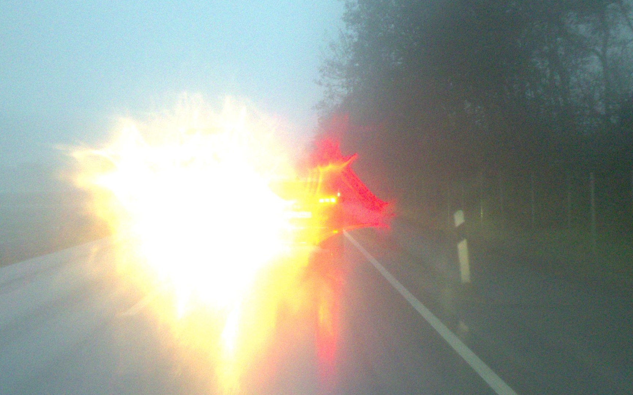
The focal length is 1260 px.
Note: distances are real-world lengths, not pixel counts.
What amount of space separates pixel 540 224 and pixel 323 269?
1507 centimetres

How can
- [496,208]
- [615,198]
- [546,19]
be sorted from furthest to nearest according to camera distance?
[496,208], [546,19], [615,198]

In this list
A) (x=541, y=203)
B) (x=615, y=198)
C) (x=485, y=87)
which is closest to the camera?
(x=615, y=198)

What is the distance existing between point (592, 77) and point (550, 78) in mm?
4596

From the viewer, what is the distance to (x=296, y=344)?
22.6 metres

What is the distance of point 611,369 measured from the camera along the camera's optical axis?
37.0 ft

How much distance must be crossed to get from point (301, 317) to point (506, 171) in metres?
22.1

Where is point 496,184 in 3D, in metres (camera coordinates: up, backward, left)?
(0.50, -48.31, -6.88)

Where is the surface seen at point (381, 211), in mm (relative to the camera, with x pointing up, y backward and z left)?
(-251, -22832, -1181)

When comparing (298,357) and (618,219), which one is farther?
(618,219)

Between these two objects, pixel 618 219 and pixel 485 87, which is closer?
pixel 618 219

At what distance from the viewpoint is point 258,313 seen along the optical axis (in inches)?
892

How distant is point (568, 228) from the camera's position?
112ft

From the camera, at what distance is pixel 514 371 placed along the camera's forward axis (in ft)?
30.7

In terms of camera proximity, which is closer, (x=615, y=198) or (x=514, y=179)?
(x=615, y=198)

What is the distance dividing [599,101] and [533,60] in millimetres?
2003

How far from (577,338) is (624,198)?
1440 cm

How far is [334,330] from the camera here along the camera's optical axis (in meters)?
22.7

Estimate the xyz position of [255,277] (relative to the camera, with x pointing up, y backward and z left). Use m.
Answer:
(-1.42, -22.65, 1.10)

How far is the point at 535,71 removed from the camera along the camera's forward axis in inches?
1394

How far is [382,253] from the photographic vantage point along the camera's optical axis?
895 inches

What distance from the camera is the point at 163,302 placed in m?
15.8

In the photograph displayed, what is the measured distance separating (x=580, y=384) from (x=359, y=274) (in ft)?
42.9
